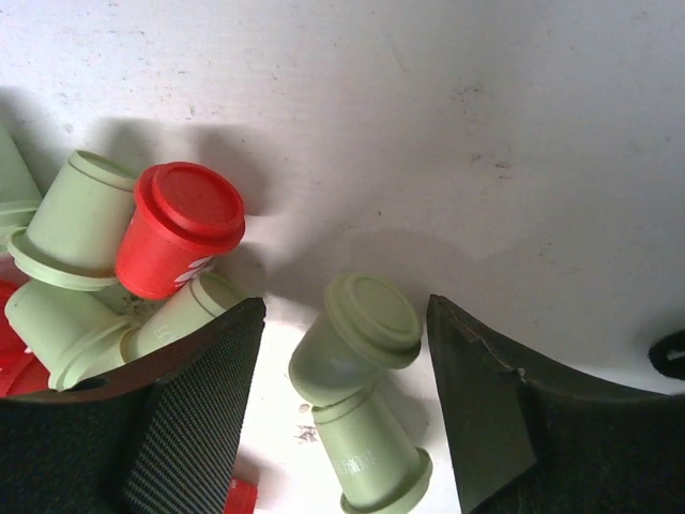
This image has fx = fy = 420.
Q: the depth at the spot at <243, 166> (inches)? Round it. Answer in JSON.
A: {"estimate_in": 6}
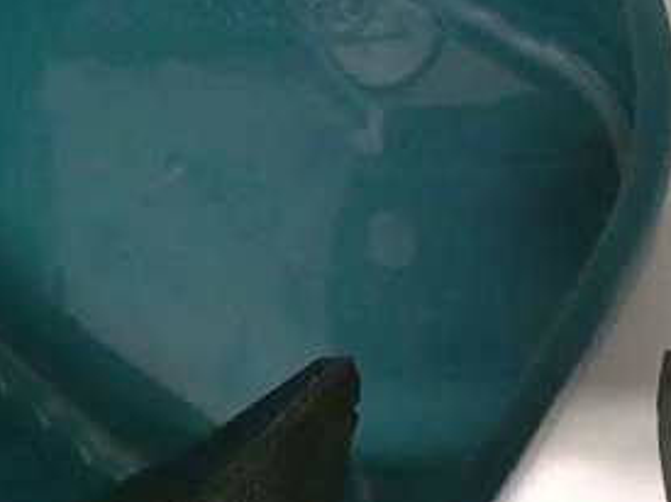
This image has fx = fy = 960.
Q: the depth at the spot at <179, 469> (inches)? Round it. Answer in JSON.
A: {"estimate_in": 4}
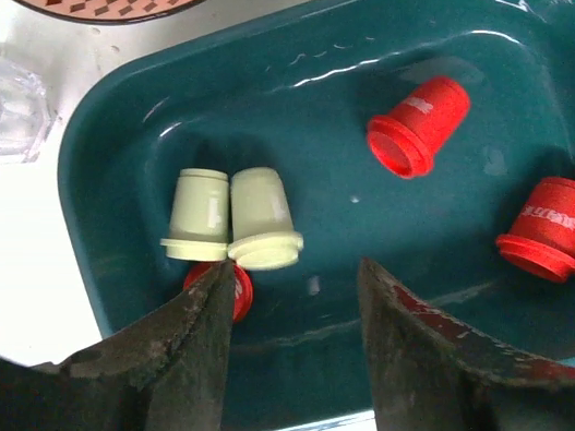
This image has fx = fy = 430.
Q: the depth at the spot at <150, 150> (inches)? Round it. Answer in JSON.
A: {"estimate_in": 9}
